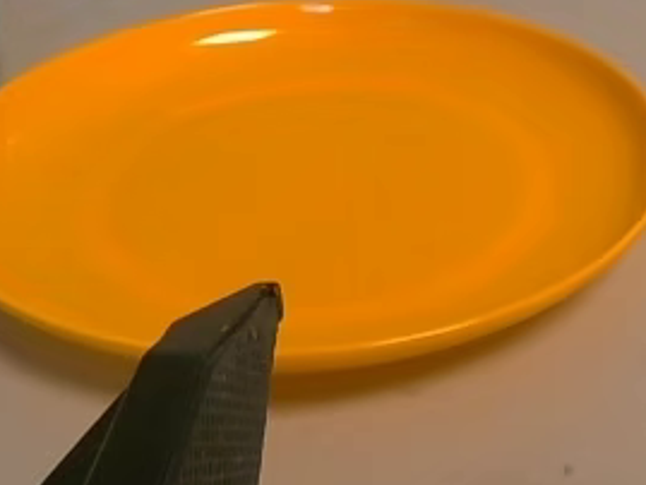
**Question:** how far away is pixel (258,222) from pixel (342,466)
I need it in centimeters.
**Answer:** 8.6 cm

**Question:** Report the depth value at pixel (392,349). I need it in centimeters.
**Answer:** 20.3 cm

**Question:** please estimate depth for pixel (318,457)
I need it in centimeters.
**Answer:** 20.1 cm

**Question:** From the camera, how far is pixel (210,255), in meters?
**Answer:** 0.252 m

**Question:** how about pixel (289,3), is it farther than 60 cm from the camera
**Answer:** no

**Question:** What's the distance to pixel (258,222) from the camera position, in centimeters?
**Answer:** 26.3 cm

